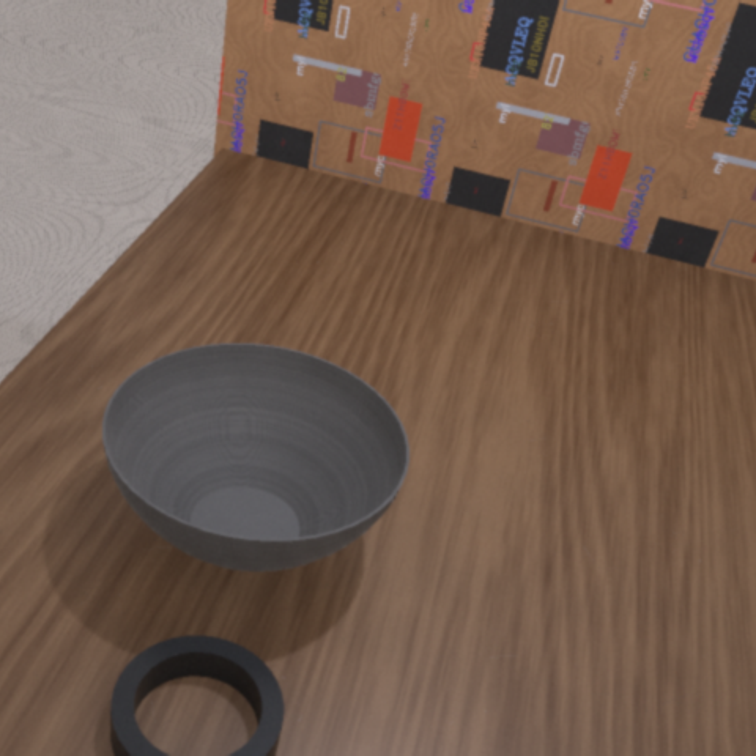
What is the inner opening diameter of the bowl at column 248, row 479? 208 millimetres
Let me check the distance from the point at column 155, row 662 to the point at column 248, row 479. 201 millimetres
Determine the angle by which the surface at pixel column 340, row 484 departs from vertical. 42°
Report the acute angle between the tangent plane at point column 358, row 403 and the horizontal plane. 71°
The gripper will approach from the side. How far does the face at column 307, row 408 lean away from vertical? 32°
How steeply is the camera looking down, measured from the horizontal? 35°
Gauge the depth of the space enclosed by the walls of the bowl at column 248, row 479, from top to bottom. 90 millimetres
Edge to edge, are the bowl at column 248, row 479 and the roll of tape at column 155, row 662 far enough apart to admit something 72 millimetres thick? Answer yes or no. no
